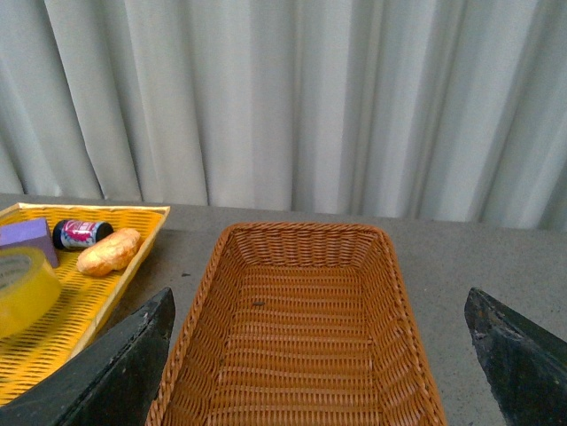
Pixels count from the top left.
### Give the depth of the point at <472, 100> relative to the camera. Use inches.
22.7

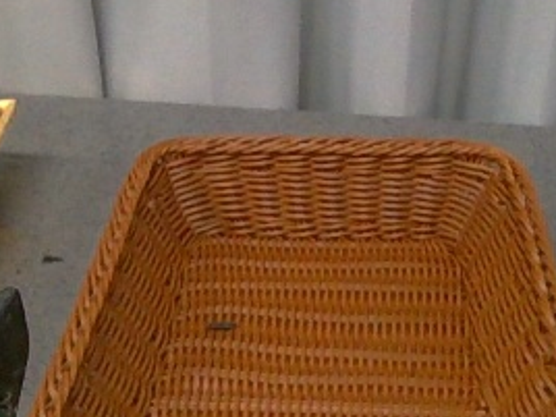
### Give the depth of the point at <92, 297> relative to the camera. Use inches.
16.4

